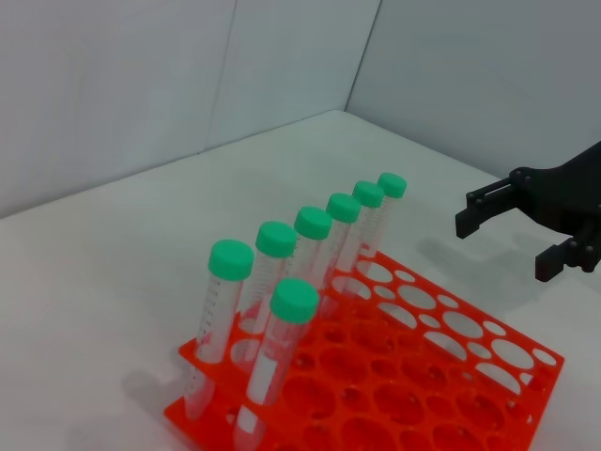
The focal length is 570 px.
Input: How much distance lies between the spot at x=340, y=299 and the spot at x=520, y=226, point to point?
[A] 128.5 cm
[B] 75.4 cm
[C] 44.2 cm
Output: [C]
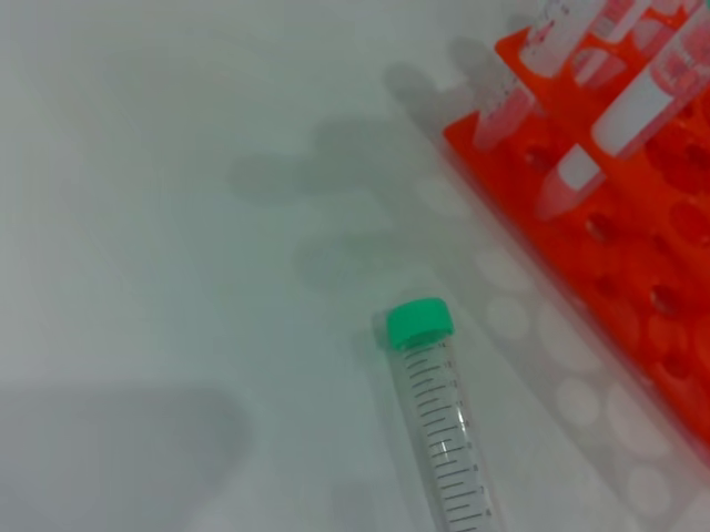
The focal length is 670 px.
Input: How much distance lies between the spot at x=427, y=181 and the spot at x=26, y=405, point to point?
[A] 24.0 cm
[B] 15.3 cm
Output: [B]
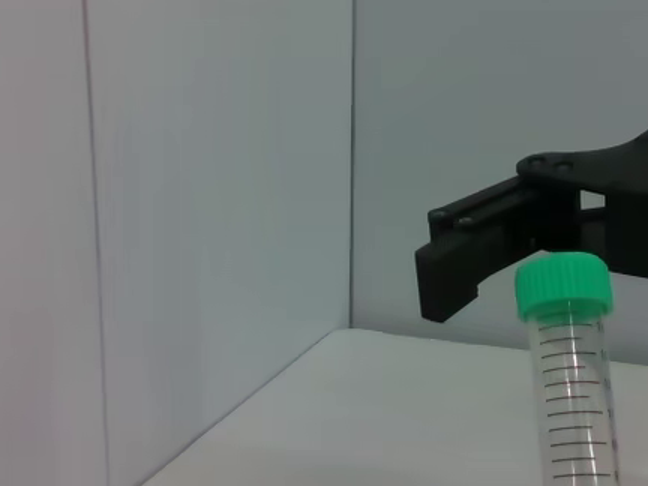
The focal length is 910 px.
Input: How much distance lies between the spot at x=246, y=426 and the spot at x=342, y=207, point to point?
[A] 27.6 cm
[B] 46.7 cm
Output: [A]
